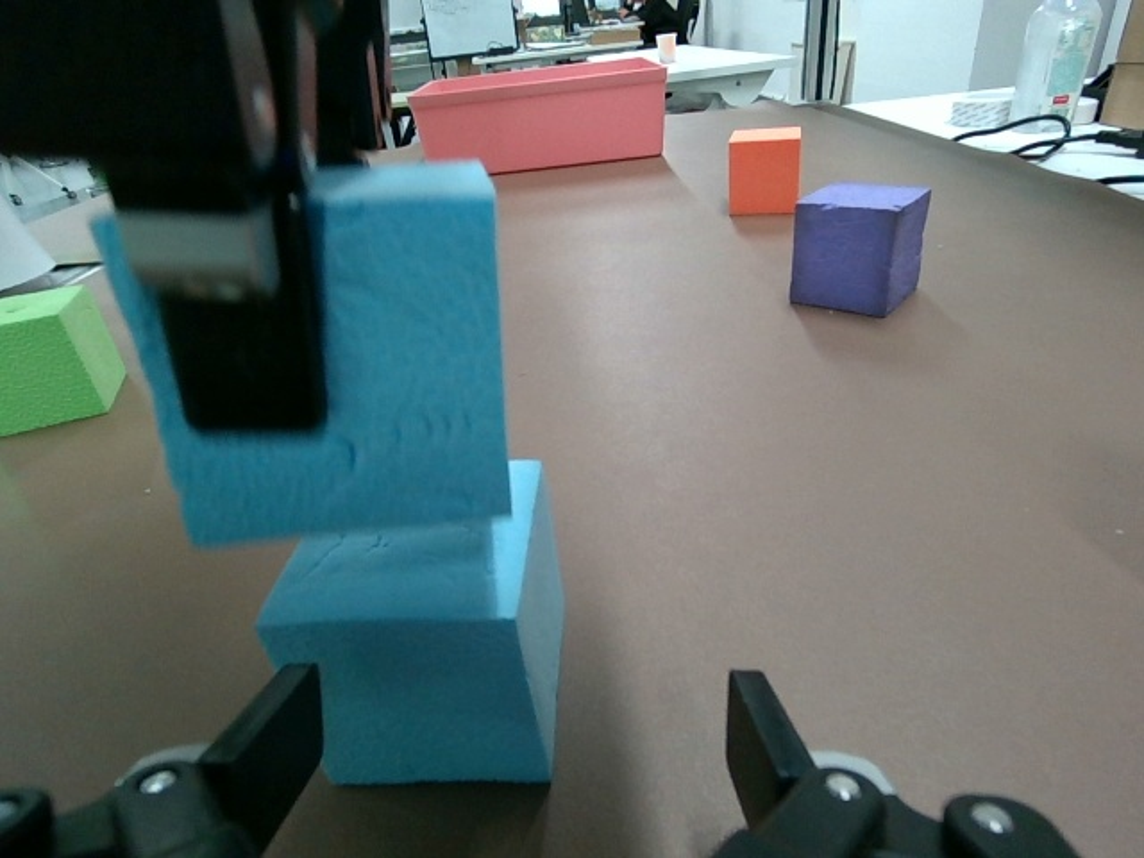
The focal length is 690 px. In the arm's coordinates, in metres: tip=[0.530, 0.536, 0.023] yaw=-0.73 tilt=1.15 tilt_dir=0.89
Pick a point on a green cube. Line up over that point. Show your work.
Green cube: pixel (56, 358)
Spot straight below the gripper: (530, 683)
Gap right in the picture: about -0.272 m
Gap up in the picture: about 0.234 m
Picture right, in the arm's axes = (cos(yaw), sin(yaw)) = (cos(-0.73), sin(-0.73)) = (0.745, -0.667)
Picture up, in the arm's axes = (-sin(yaw), cos(yaw)) = (0.667, 0.745)
Move = gap right * picture right + gap up * picture up = -0.272 * (0.745, -0.667) + 0.234 * (0.667, 0.745) = (-0.047, 0.356) m
Target = tip + move = (0.530, 0.536) + (-0.047, 0.356) = (0.483, 0.892) m
Length of the move = sqrt((-0.047)^2 + 0.356^2) = 0.359 m
Lined up to begin with (within 0.02 m)? 0.359 >= 0.02, so no
